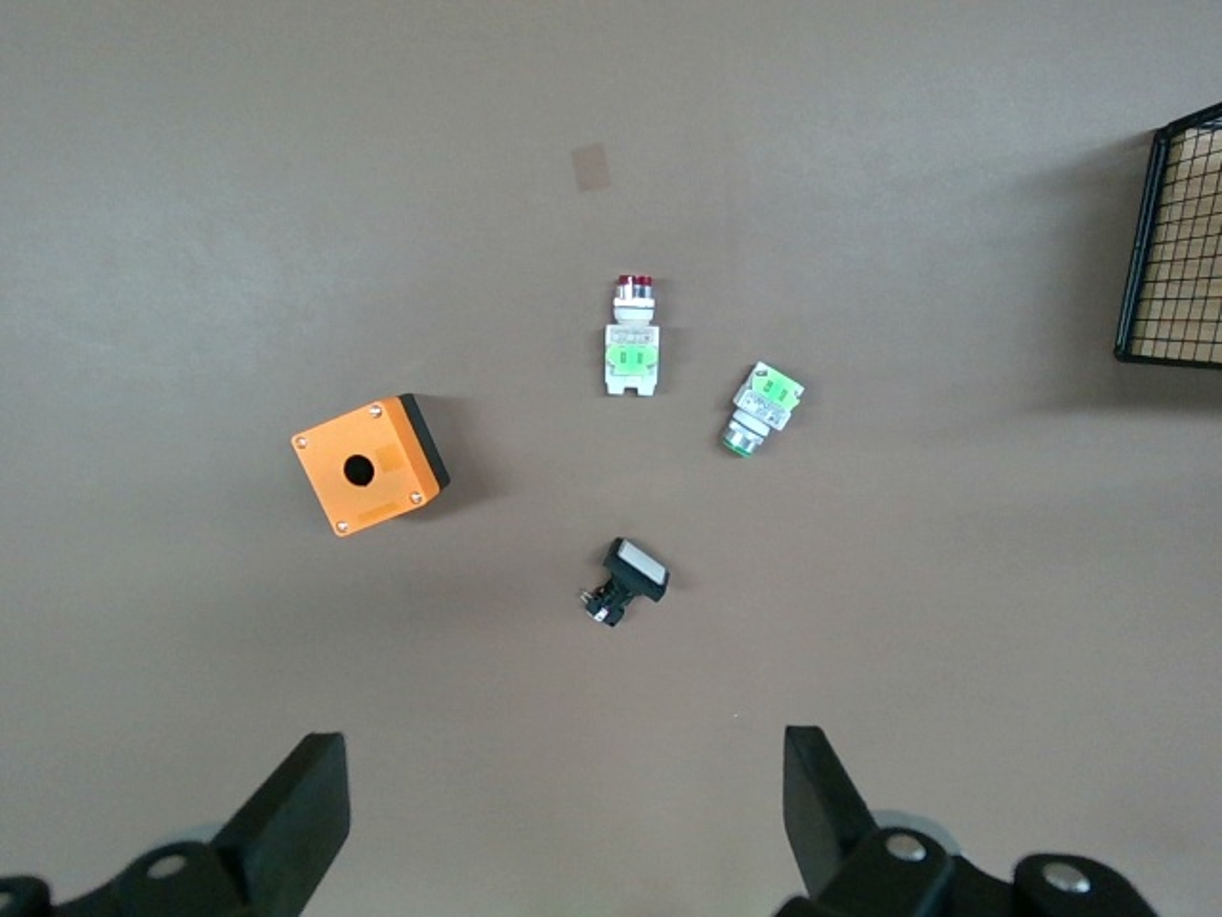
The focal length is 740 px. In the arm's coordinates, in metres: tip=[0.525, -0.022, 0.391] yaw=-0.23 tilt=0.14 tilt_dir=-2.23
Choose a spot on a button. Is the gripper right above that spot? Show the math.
Button: pixel (631, 344)
Where the gripper would land: (633, 438)
Error right in the picture: about 0.000 m
Error up in the picture: about 0.070 m
Picture right, in the arm's axes = (cos(yaw), sin(yaw)) = (cos(-0.23), sin(-0.23)) = (0.974, -0.228)
Picture up, in the arm's axes = (-sin(yaw), cos(yaw)) = (0.228, 0.974)
Move = error right * picture right + error up * picture up = 0.000 * (0.974, -0.228) + 0.070 * (0.228, 0.974) = (0.016, 0.068) m
Goal = tip + move = (0.525, -0.022) + (0.016, 0.068) = (0.541, 0.046) m
Distance to move = sqrt(0.016^2 + 0.068^2) = 0.070 m
Lined up (within 0.02 m)? 0.070 >= 0.02, so no
